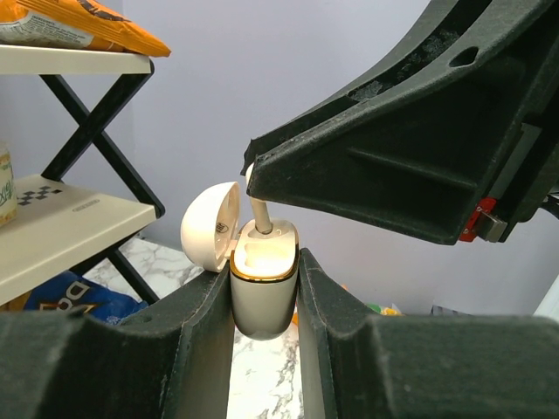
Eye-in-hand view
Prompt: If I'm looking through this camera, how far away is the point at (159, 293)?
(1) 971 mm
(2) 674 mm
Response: 2

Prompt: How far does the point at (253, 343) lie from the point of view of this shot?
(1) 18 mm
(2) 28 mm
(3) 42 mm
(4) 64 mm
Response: 3

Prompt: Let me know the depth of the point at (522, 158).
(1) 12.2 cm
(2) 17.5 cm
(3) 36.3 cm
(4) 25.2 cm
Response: 1

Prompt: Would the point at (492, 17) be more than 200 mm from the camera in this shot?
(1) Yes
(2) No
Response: 2

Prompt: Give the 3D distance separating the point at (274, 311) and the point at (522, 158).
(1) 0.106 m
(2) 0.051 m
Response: 1

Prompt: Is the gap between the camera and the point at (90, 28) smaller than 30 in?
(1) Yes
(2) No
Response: 1

